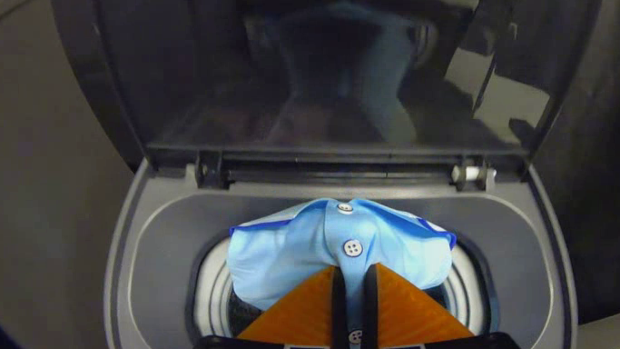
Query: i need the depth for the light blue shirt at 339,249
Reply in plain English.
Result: I'd say 0.147 m.
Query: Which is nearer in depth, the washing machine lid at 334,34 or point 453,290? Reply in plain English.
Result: The washing machine lid at 334,34, by the look of it.
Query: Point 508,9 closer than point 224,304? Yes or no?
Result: Yes.
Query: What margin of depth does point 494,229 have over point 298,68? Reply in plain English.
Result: Approximately 0.043 m.
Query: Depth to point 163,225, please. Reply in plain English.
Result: That's 0.238 m.
